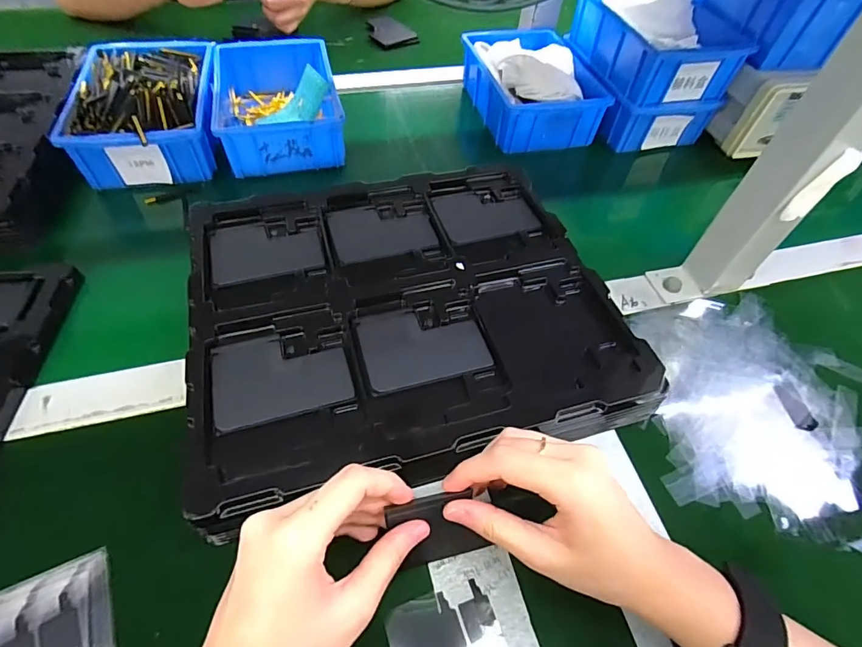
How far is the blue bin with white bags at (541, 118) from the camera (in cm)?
60.6
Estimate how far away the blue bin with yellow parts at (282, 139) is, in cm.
55.4
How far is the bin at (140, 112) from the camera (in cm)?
51.7
